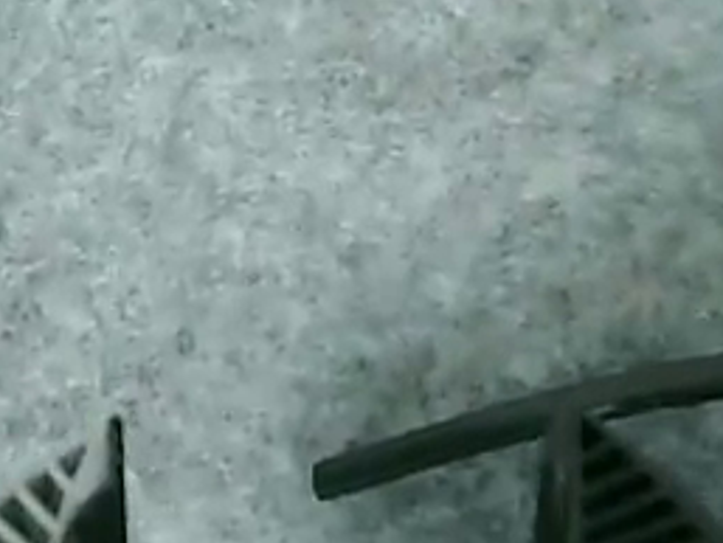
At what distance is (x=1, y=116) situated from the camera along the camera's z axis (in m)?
0.196

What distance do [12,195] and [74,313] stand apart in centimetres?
2.3

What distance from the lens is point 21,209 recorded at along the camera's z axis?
0.190m

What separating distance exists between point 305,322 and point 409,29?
4.5cm

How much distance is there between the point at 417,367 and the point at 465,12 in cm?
5.2

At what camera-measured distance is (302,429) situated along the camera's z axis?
6.74 inches

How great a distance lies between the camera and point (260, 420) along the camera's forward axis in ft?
0.566

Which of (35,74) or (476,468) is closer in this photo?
(476,468)

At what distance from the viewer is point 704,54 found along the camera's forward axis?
173 millimetres

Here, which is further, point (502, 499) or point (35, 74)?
point (35, 74)

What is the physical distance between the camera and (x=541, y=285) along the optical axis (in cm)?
16.9

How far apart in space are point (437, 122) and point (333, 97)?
1.6 cm

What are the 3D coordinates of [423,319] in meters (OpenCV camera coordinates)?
(0.008, 0.006, 0.172)

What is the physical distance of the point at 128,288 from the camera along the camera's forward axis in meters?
0.183

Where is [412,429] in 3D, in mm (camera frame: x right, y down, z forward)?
(7, 21, 168)

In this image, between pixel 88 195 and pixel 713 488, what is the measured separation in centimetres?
9.6

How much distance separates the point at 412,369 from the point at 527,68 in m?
0.045

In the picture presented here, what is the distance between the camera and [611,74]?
0.575 ft

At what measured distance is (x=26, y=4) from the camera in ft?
0.659

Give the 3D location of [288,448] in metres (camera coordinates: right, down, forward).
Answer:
(-0.010, 0.024, 0.171)
